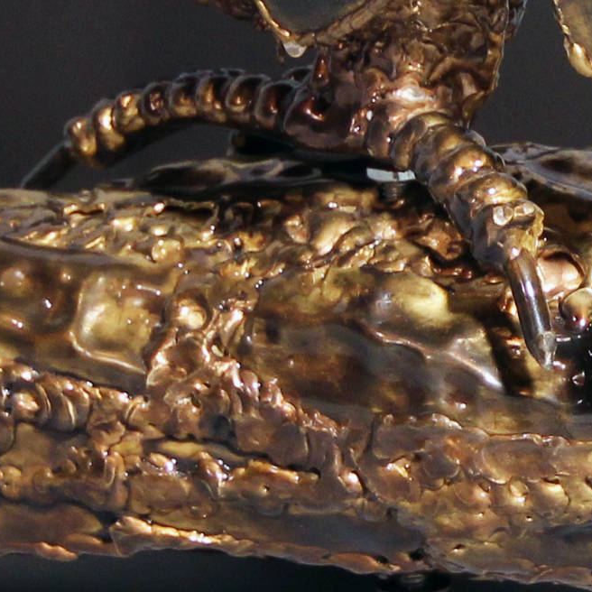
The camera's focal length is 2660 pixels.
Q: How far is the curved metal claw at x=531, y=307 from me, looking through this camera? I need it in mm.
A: The curved metal claw at x=531, y=307 sits about 625mm away.
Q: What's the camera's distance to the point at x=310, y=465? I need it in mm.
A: 670mm, roughly.
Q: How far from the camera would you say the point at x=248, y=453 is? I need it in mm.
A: 672mm from the camera.
